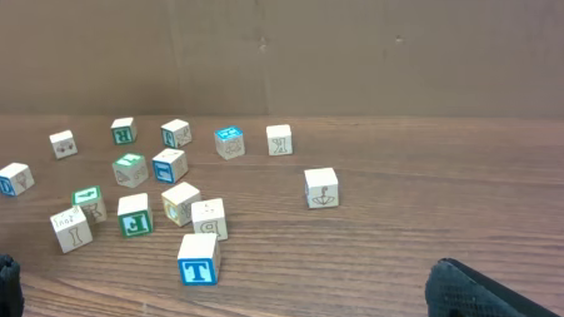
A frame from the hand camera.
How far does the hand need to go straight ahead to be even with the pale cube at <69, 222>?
25.3 cm.
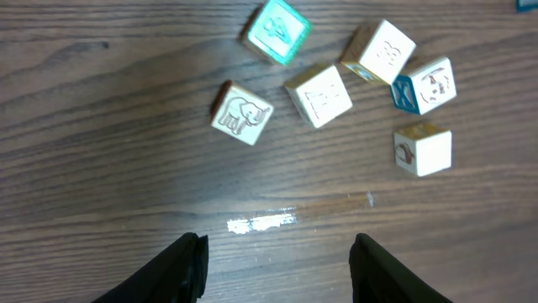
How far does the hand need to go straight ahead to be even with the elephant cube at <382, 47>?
11.7 cm.
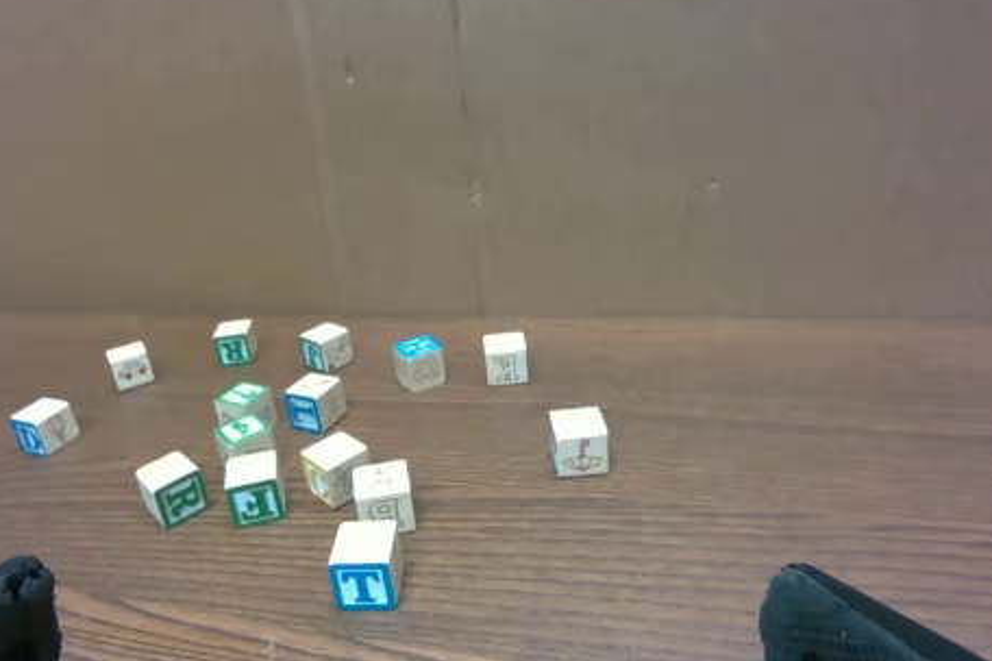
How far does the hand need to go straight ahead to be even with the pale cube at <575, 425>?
28.2 cm.
